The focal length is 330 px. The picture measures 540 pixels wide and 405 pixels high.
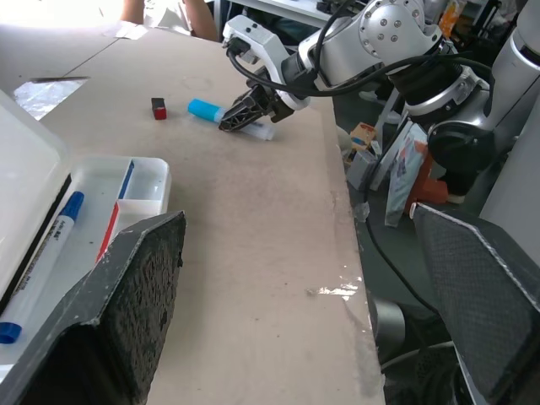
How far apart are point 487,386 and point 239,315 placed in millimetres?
185

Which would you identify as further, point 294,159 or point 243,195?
point 294,159

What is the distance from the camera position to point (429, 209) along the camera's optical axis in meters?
0.090

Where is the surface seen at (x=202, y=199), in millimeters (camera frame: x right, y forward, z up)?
(-65, 316, 5)

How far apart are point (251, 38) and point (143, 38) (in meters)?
0.368

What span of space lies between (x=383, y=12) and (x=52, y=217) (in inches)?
12.37

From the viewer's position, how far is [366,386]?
21.7 cm

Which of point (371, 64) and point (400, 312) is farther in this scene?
point (400, 312)

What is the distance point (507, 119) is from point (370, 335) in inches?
9.09

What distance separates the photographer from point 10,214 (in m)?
0.229

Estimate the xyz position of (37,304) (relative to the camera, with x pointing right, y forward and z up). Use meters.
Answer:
(-0.148, 0.209, -0.063)

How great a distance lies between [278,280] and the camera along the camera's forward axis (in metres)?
0.265

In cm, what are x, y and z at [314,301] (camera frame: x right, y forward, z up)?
(3.4, 25.7, -7.5)

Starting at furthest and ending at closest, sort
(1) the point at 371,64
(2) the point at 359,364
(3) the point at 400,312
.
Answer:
1. (3) the point at 400,312
2. (1) the point at 371,64
3. (2) the point at 359,364

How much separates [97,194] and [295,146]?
0.234 meters

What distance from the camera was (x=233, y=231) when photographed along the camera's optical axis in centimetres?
29.4

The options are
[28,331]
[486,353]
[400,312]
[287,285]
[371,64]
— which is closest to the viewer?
[486,353]

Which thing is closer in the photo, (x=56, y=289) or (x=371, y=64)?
(x=56, y=289)

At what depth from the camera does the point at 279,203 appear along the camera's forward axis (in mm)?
334

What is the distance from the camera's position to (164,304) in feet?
0.270

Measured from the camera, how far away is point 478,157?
1.057ft

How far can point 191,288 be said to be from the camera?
0.801 ft

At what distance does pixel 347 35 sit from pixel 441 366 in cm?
30.9
